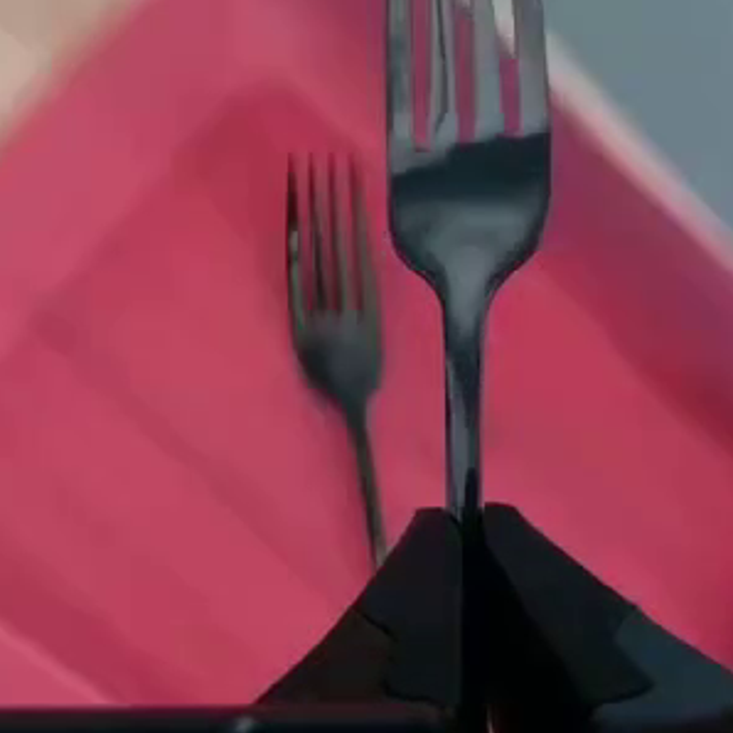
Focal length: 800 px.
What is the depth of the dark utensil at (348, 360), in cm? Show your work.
Physical size ≈ 2.2 cm
Opposite edges: (302, 364), (381, 358)
Size in the image = sqrt((381 - 302)^2 + (364 - 358)^2) = 79 px
Depth = focal length * physical size / size in the image = 800 * 2.2 / 79 = 22.3 cm
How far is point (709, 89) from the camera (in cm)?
122.4
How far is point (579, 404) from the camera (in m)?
0.24
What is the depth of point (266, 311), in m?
0.23
